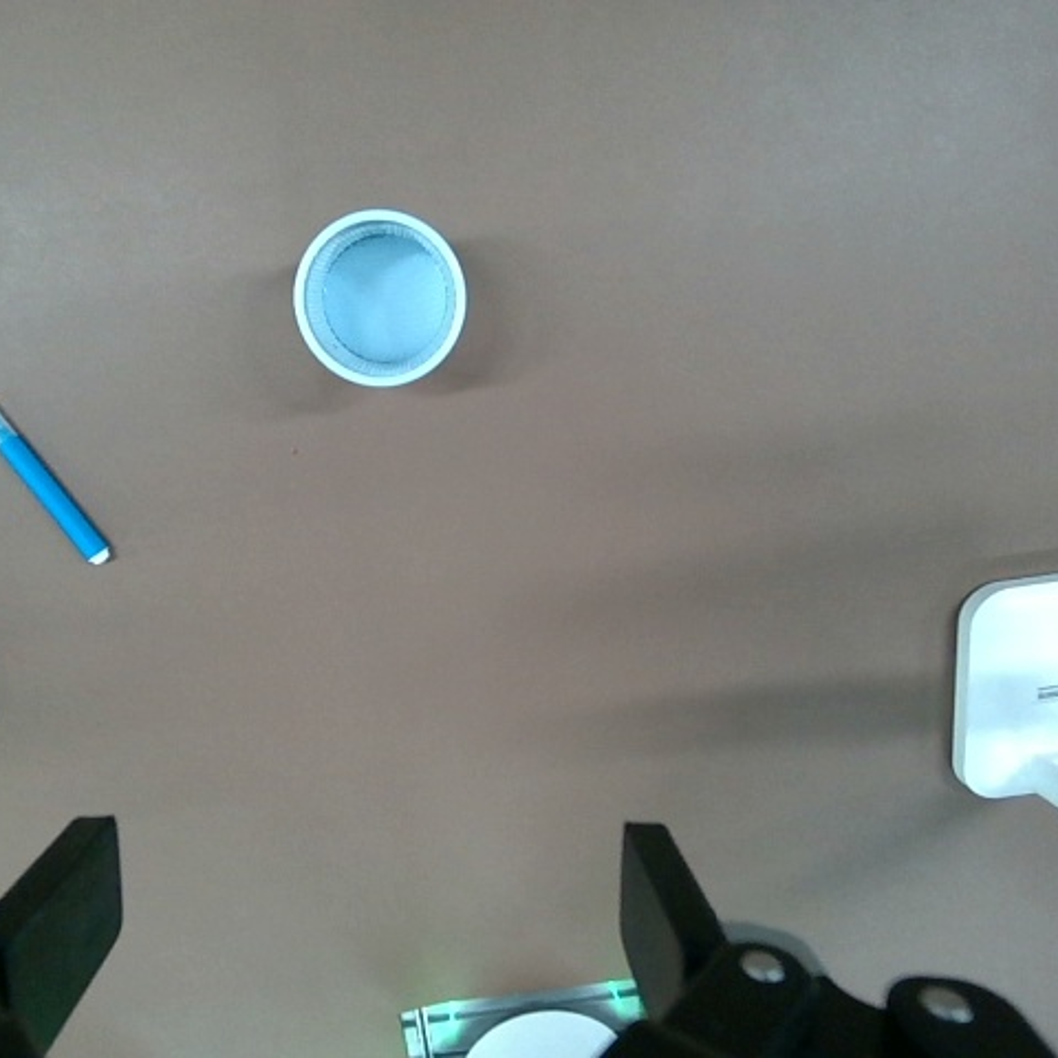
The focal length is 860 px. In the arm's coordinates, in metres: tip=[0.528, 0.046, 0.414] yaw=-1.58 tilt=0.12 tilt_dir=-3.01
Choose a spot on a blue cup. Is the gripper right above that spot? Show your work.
Blue cup: at (380, 285)
Going straight down, the gripper lands at: (403, 476)
Offset right in the picture ≈ -0.012 m
Offset up in the picture ≈ 0.123 m
Picture right, in the arm's axes = (cos(yaw), sin(yaw)) = (cos(-1.58), sin(-1.58)) = (-0.009, -1.000)
Picture up, in the arm's axes = (-sin(yaw), cos(yaw)) = (1.000, -0.009)
Move = offset right · picture right + offset up · picture up = -0.012 · (-0.009, -1.000) + 0.123 · (1.000, -0.009) = (0.123, 0.011) m
New position = tip + move = (0.528, 0.046) + (0.123, 0.011) = (0.651, 0.057) m
Distance to move = √(0.123² + 0.011²) = 0.123 m
Lined up (within 0.02 m)? 0.123 ≥ 0.02, so no
